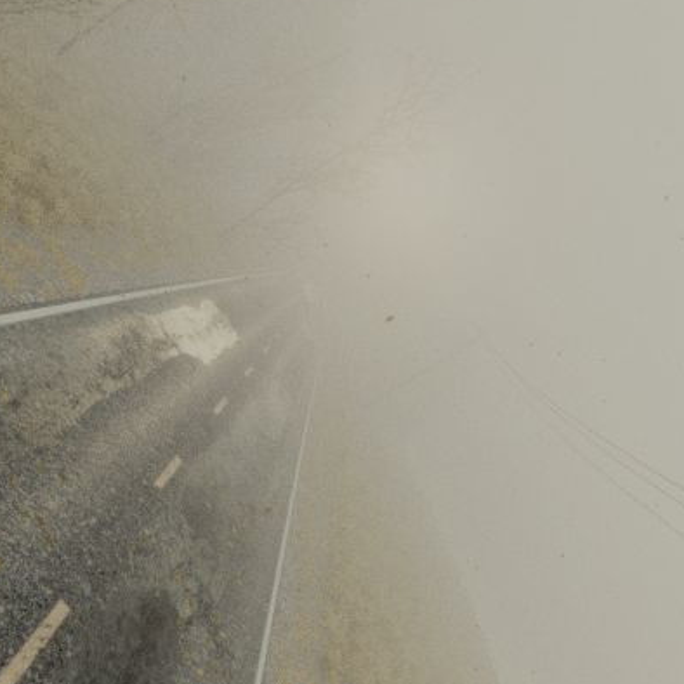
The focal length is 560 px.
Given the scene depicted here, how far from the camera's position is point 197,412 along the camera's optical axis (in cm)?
1372

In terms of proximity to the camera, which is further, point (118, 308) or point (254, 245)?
point (254, 245)

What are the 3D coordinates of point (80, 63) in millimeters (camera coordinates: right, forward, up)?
(-10646, 25246, 11150)

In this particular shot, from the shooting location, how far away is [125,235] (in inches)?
716

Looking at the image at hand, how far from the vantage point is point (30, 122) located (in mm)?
15276

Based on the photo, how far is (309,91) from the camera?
104 feet

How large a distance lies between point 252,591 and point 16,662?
586 cm

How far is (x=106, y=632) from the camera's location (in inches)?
263

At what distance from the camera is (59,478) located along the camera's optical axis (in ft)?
25.6

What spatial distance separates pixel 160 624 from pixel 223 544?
3.16 m

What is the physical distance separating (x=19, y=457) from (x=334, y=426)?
24674mm

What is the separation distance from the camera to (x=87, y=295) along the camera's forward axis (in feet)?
42.0

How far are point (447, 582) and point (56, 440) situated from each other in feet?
97.8

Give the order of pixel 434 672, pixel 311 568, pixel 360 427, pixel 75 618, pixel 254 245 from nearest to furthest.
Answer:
pixel 75 618 → pixel 311 568 → pixel 434 672 → pixel 360 427 → pixel 254 245

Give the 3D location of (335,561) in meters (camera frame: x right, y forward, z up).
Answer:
(-0.19, 16.46, -6.85)

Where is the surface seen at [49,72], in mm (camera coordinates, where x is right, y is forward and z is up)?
(-9668, 20472, 8746)

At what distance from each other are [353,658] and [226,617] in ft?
15.9

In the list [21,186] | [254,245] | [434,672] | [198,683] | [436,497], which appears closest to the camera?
[198,683]

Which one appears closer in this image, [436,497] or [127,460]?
[127,460]

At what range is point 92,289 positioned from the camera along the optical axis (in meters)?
13.4

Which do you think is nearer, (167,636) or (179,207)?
(167,636)

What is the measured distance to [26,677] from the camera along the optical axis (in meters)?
5.38
